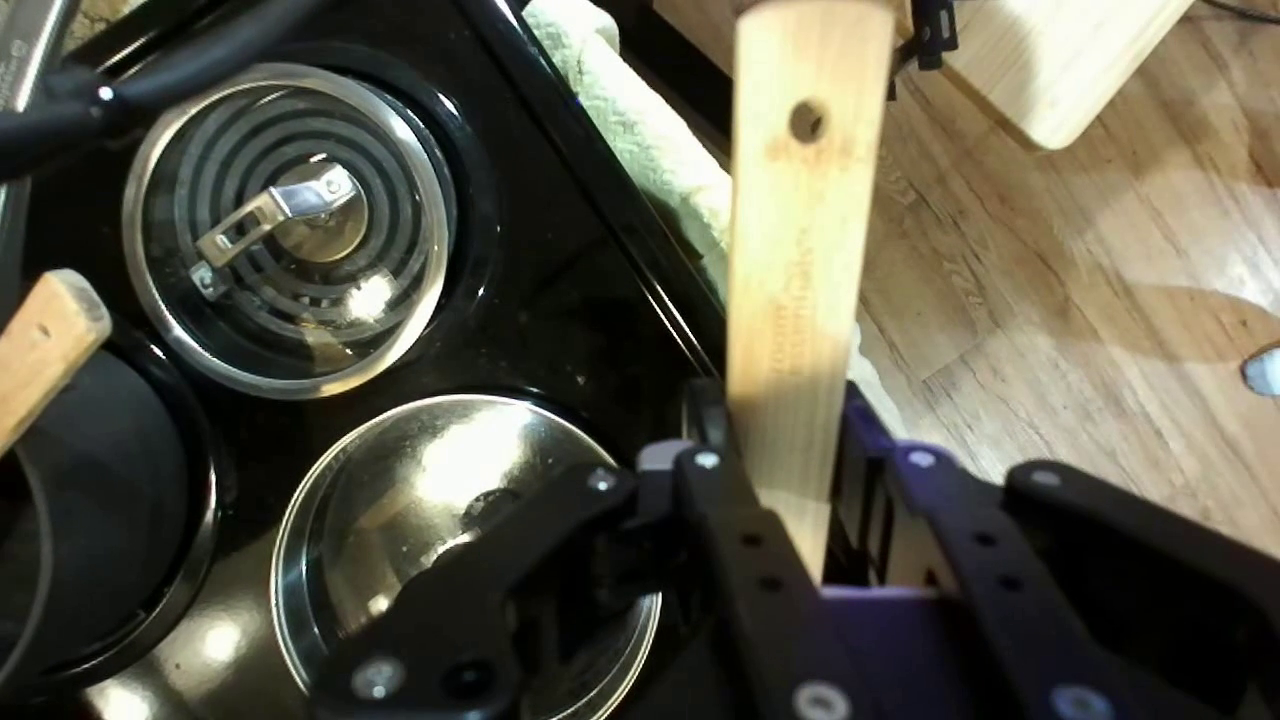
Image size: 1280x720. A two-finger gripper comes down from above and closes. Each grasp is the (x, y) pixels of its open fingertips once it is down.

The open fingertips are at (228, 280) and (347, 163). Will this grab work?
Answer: Yes

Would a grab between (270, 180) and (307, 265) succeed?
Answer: Yes

